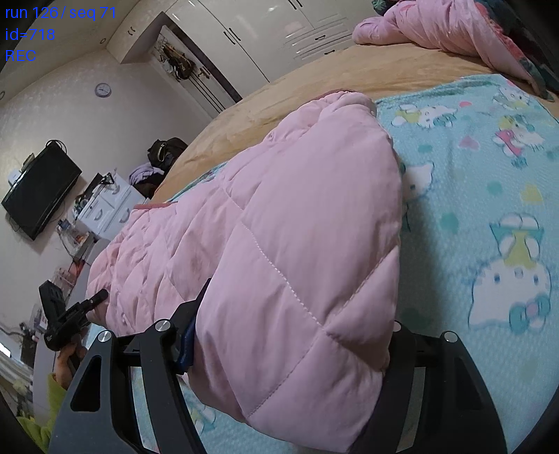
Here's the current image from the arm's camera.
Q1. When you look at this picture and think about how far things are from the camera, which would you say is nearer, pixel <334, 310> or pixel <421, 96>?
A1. Pixel <334, 310>

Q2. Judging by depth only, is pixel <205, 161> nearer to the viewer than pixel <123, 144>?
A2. Yep

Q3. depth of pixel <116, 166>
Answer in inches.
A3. 66.2 inches

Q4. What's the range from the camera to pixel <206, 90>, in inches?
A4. 96.4 inches

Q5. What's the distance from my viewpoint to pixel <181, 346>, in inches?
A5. 2.7 inches

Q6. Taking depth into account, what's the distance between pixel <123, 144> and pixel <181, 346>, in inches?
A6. 101.5 inches

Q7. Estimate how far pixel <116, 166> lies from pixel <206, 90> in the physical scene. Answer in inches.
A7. 65.4 inches

